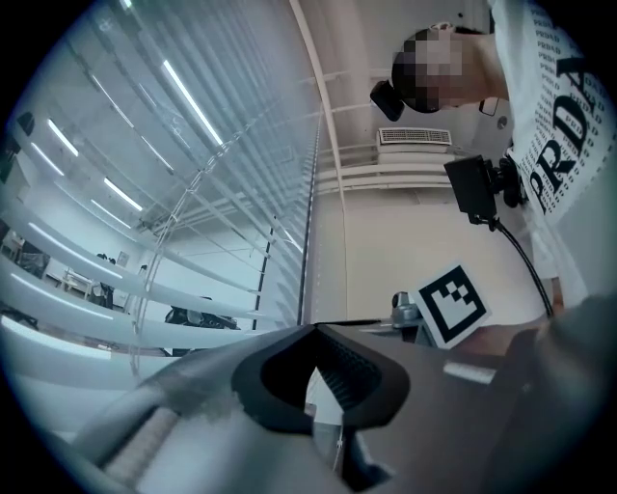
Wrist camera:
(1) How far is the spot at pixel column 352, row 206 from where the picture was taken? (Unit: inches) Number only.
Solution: 71.2
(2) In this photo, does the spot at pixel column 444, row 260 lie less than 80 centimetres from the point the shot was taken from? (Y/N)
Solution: N
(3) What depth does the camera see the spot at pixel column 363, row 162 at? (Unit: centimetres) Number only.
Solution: 156.1
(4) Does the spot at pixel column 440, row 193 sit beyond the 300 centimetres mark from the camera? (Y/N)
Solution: N
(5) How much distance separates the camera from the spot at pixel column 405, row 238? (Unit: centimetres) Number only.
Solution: 148.4
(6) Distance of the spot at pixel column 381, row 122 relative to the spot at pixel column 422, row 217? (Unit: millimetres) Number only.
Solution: 1232
